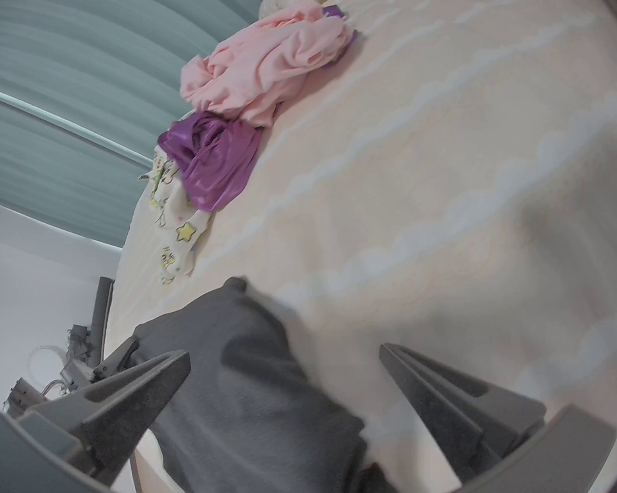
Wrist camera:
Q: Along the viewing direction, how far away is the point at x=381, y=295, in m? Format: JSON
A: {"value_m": 0.097}
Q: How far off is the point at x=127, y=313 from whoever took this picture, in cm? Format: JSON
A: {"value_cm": 48.3}
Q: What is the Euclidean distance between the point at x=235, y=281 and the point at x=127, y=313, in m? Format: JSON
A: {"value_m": 0.633}
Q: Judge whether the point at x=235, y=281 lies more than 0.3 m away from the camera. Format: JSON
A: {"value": false}
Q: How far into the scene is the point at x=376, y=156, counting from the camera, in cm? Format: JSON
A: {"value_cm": 12.2}
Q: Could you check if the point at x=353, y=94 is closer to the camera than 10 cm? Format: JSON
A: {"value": false}
